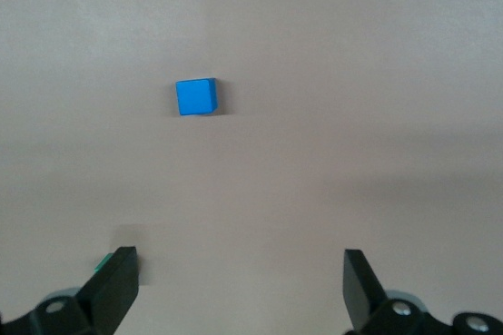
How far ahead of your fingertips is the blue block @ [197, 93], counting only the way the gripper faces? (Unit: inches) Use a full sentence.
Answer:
The forward offset of the blue block @ [197, 93] from the gripper's fingertips along the tool axis is 13.8 inches.
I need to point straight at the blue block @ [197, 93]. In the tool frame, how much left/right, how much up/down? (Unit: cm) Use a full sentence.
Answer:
Aligning the claw with the blue block @ [197, 93] in the gripper frame takes 8.6 centimeters to the left and 7.3 centimeters up.
